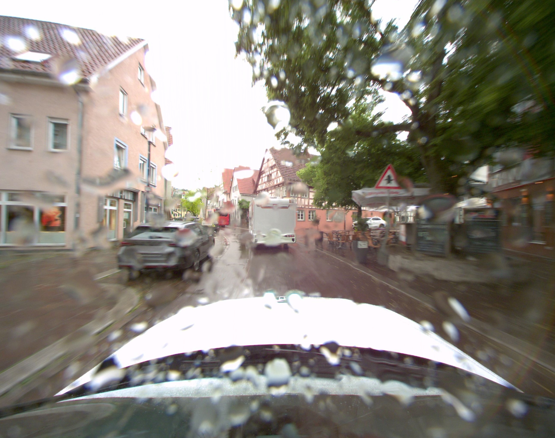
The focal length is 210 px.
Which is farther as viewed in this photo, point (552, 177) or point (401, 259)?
point (552, 177)

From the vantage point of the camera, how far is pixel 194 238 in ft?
19.0

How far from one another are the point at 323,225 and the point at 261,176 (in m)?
10.9

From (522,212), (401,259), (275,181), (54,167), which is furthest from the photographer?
(275,181)

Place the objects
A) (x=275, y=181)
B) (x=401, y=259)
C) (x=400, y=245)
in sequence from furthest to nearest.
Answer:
(x=275, y=181) → (x=400, y=245) → (x=401, y=259)

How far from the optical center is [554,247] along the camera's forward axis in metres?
7.55

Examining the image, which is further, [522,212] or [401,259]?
[522,212]

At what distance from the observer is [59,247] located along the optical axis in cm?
789

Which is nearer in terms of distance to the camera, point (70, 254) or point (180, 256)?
point (180, 256)

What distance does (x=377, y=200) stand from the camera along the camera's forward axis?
11.2 metres

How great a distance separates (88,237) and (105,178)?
273 cm

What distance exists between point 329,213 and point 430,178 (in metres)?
22.2

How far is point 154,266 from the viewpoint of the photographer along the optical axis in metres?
4.98

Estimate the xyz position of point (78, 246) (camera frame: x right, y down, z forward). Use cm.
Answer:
(-785, 108, 802)

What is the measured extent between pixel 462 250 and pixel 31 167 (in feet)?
48.2

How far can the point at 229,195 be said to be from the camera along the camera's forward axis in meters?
51.0

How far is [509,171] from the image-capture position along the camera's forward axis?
32.5ft

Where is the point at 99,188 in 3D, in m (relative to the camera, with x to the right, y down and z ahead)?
(-7.74, -1.21, 8.84)

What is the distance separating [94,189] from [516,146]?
554 inches

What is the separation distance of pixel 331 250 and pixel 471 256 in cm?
521

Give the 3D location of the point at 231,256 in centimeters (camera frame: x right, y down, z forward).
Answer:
(-200, 154, 832)

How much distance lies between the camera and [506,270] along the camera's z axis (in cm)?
460

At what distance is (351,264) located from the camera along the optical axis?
6.76m
